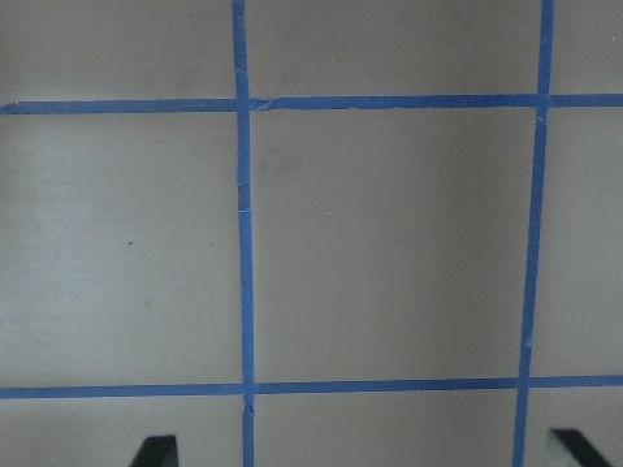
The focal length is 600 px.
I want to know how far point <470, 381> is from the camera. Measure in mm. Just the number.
528
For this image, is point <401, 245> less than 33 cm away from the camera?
no
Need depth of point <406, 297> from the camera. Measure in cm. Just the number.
51.1
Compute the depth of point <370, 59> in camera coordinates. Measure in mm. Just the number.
474
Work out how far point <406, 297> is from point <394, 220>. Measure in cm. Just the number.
6.7
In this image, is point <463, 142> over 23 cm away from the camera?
yes
